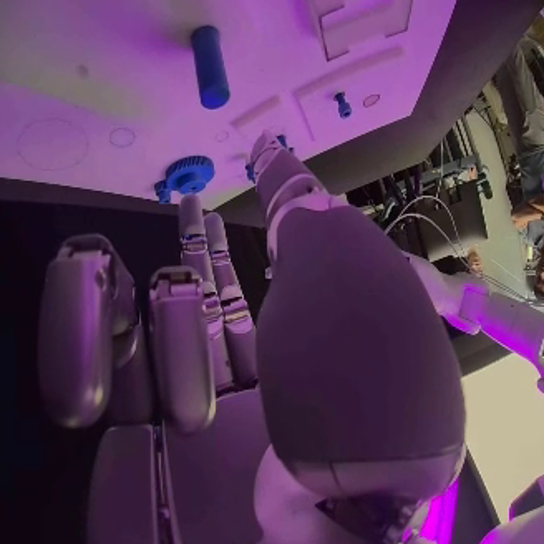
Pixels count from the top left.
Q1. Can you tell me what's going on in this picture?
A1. A robotic hand reaches toward a pale work surface with several blue parts on it, all under purple-tinted light, with a cluttered room in the background.

Q2. Which is farther away in this picture, the point at column 242, row 163 or the point at column 128, row 90?
A2. The point at column 242, row 163.

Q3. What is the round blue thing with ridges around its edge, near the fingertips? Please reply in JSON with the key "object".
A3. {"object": "gear"}

Q4. Depth of the point at column 216, row 102 from the viewer?
A4. 9.9 cm.

Q5. So which is further, the point at column 98, row 90 or the point at column 236, row 75?
A5. The point at column 236, row 75.

Q6. 37 cm — is the point near column 186, row 173 closer than that to the camera? (Y/N)
A6. Y.

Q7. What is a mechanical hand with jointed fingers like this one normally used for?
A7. It is used for grasping and handling objects.

